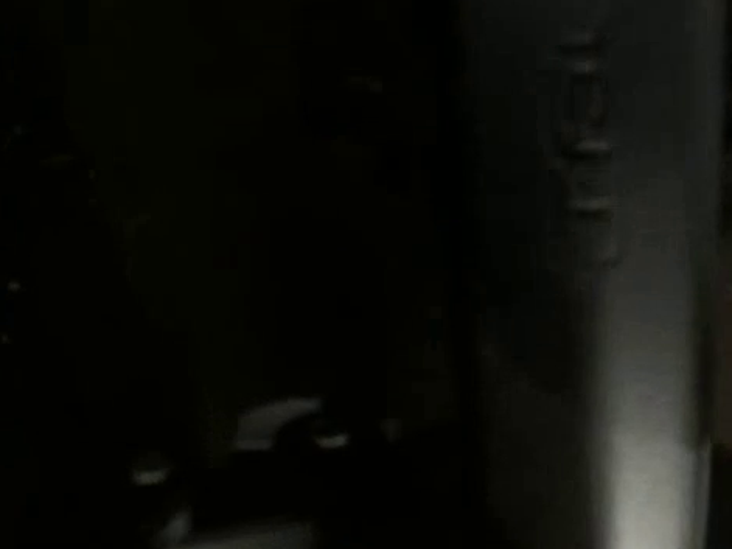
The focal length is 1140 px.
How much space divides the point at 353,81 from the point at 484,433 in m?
0.082

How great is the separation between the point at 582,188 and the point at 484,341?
2.2 cm

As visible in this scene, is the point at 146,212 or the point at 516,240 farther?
the point at 146,212

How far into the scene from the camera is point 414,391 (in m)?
0.222

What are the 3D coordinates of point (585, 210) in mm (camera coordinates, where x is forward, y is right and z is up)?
(123, 24, 7)

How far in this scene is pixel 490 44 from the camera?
0.118m

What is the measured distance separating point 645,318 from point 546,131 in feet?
0.080

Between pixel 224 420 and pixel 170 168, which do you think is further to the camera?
pixel 224 420

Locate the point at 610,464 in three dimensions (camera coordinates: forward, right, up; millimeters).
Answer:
(134, 29, -22)

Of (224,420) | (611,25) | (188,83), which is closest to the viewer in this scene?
(611,25)

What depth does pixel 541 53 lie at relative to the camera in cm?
11.8

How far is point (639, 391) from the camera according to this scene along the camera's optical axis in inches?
5.14

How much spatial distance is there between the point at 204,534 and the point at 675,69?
68 mm

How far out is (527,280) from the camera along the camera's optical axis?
0.416 feet

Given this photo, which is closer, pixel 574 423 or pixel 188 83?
pixel 574 423

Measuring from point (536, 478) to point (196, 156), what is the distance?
3.81 inches

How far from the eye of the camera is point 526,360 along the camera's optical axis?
0.430ft

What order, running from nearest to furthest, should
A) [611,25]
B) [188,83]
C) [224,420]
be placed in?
[611,25]
[188,83]
[224,420]

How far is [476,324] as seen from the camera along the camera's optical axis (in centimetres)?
13.2

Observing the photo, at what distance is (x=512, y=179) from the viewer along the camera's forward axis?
0.123m

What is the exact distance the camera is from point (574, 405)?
0.432ft

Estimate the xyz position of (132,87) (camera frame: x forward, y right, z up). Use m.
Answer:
(0.201, -0.041, 0.033)
